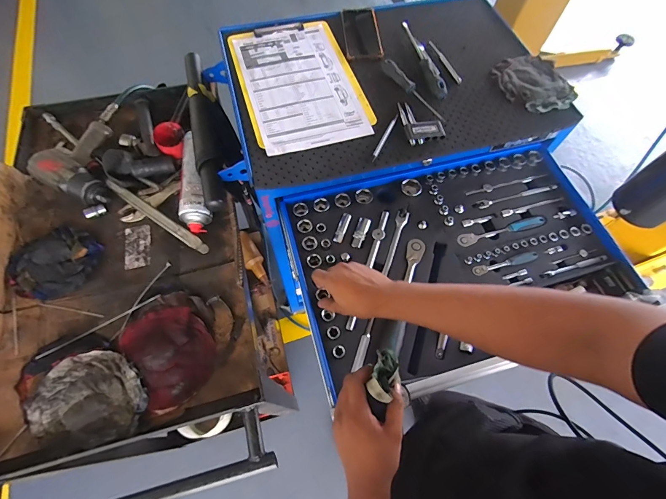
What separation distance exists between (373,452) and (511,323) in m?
0.224

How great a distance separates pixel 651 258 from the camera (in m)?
1.301

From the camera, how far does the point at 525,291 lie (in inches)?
14.42

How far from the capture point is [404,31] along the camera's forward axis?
0.788 metres

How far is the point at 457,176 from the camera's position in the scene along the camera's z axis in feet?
2.339

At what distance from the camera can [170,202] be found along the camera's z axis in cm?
76.0

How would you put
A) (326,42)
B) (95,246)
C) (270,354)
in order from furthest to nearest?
(270,354) → (326,42) → (95,246)

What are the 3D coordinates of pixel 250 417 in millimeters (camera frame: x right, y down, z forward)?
(-137, 278, 560)

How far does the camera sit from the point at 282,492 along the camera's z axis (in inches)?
49.11

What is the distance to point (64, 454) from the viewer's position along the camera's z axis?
20.24 inches

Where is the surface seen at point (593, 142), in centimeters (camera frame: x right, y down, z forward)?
(146.0, -60.1, 189.1)

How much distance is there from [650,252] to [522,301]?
138.9 cm

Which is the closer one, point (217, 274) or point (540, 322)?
point (540, 322)

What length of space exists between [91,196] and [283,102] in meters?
0.445

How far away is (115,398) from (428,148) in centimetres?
70.3

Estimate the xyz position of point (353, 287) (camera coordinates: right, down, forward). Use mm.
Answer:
(30, 57, 501)

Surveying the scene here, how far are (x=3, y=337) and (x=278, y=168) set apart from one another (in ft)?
1.884

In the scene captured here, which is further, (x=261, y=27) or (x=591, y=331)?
(x=261, y=27)

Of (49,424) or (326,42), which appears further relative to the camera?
(326,42)

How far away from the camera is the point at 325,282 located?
1.701 feet

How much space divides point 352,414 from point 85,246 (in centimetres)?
61.7

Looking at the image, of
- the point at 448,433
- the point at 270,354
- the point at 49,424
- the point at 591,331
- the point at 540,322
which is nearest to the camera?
the point at 591,331

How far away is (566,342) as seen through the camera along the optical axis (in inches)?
12.72
